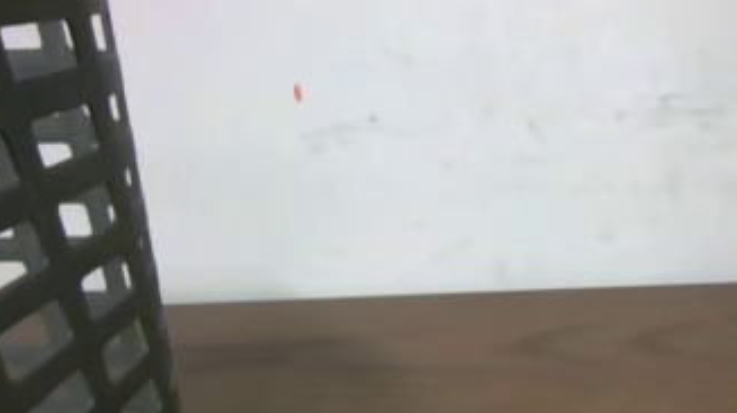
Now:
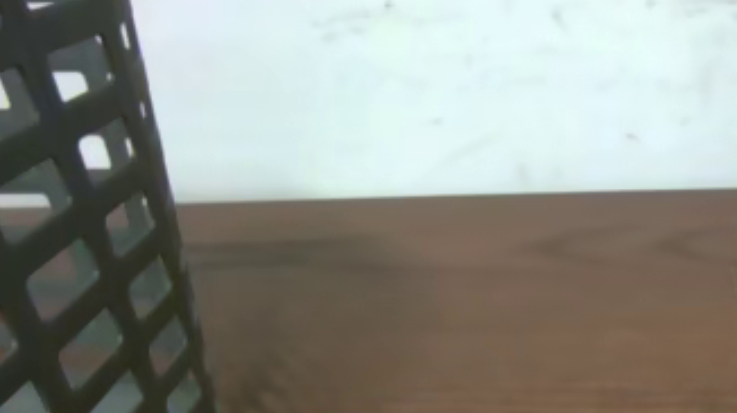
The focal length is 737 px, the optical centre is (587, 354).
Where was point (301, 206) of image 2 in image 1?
[285, 306]
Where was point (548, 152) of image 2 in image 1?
[525, 252]
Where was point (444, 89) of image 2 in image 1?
[425, 194]
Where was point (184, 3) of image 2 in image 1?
[178, 118]
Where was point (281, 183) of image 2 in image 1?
[266, 284]
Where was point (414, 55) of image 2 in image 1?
[397, 163]
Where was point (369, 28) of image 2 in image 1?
[355, 139]
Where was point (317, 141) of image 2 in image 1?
[302, 243]
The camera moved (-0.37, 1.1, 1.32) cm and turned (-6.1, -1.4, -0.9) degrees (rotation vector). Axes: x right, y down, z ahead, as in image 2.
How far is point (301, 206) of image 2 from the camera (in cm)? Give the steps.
Same point in image 1: (285, 306)
Lens distortion: small
Without the rotation = (285, 306) rotated by (6.1, 1.4, 0.9) degrees = (303, 223)
Parallax in y = 223 - 206 = 17 px
Pixels from centre = 223 - 354 = -131 px
Depth = (focal length * move down - pixels from centre * move ahead) / parallax = (737 * 1.1 - (-131) * 1.32) / 17 = (810.7 - (-172.92)) / 17 = 983.62 / 17 = 57.9 cm
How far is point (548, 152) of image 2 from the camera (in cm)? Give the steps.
Same point in image 1: (525, 252)
Lens distortion: small
Without the rotation = (525, 252) rotated by (6.1, 1.4, 0.9) degrees = (544, 170)
Parallax in y = 170 - 152 = 18 px
Pixels from centre = 170 - 354 = -184 px
Depth = (focal length * move down - pixels from centre * move ahead) / parallax = (737 * 1.1 - (-184) * 1.32) / 18 = (810.7 - (-242.88)) / 18 = 1053.58 / 18 = 58.5 cm
